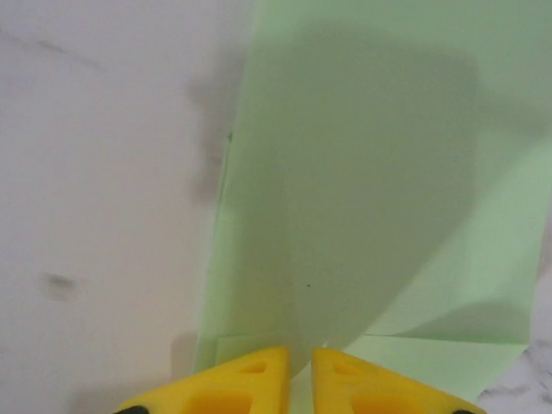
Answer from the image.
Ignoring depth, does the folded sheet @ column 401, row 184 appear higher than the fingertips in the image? Yes.
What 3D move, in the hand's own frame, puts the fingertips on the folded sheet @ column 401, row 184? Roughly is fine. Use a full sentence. Measured from the fingertips in the gripper frame, the folded sheet @ column 401, row 184 lies 2 centimeters right, 4 centimeters up and 3 centimeters forward.
